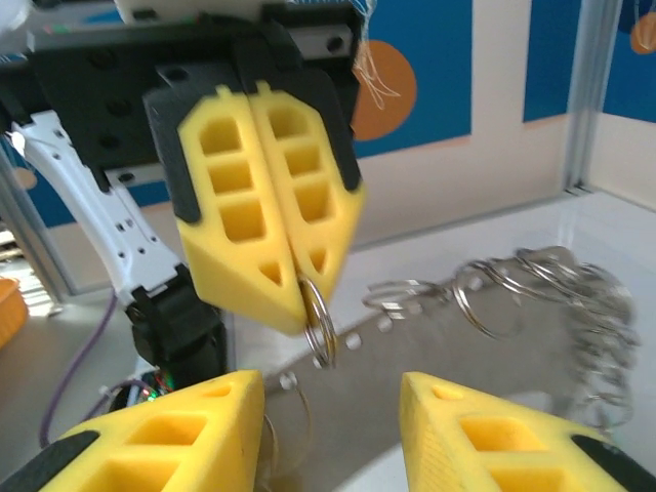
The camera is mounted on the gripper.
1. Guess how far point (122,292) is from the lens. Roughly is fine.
In this image, the depth of point (122,292) is roughly 38 cm.
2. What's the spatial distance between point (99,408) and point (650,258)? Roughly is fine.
Going straight from point (99,408) to point (650,258) covers 74 cm.
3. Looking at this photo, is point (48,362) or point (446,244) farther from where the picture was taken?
Of point (48,362) and point (446,244), the one sitting further away is point (446,244).
